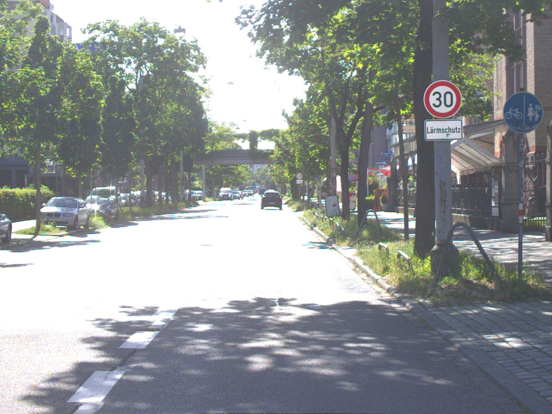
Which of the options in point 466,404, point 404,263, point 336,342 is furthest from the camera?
point 404,263

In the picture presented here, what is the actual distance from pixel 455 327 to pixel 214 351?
3.10 metres

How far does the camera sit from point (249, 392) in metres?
9.21

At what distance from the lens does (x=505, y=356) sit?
10.8 metres

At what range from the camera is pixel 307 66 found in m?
46.8

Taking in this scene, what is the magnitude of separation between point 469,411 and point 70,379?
340cm

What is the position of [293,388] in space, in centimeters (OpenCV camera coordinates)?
(14, 141, 923)

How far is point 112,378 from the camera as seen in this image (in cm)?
977

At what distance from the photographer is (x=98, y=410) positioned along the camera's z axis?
8361 mm

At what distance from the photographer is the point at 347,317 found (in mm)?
14515

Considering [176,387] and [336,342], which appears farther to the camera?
[336,342]

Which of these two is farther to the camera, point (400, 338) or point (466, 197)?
point (466, 197)

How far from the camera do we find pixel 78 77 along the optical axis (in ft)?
156

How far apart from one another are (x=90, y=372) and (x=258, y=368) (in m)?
1.45

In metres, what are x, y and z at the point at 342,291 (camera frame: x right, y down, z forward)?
(1.04, 1.31, 18.58)

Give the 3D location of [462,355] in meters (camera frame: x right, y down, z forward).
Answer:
(1.76, 1.40, 11.16)

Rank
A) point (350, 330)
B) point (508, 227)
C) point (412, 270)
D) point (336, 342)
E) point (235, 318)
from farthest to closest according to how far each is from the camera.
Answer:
1. point (508, 227)
2. point (412, 270)
3. point (235, 318)
4. point (350, 330)
5. point (336, 342)

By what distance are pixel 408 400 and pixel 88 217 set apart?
4415cm

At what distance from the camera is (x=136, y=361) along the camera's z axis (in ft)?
35.6

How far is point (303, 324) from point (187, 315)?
184 cm

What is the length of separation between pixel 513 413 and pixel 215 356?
11.8ft

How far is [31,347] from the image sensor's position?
1180 cm

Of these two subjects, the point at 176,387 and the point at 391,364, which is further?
the point at 391,364
